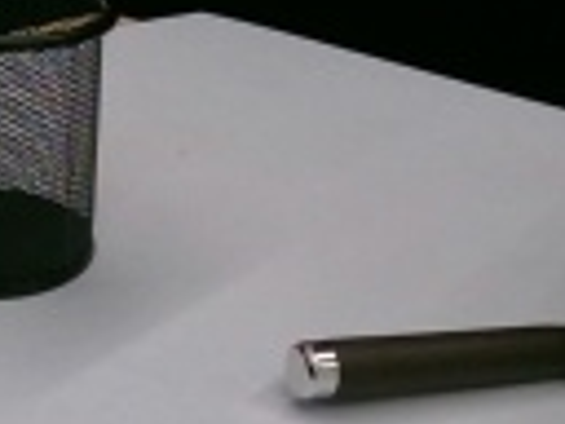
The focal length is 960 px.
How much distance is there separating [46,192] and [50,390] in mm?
76

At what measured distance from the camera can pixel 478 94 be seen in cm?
64.0

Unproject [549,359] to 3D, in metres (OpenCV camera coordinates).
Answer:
(0.090, 0.052, 0.346)

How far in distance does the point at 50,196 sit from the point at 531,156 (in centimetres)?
30.2

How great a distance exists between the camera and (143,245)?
40.0 cm

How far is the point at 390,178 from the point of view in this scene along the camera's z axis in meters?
0.499

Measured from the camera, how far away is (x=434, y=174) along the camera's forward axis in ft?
1.674

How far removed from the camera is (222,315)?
358 millimetres

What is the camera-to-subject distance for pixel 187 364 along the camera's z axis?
32.7cm

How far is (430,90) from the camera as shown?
63.5cm

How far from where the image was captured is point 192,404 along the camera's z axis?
307mm

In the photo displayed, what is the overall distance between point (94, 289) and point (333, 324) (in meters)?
0.091

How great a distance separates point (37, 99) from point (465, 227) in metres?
0.218

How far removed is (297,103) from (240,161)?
0.329ft

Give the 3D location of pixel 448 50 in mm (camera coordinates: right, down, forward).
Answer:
(210, -209, 1364)

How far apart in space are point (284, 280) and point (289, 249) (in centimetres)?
2.7

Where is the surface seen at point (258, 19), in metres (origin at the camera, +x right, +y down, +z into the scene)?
(-0.044, -0.289, 1.518)

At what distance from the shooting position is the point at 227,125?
53.4 cm
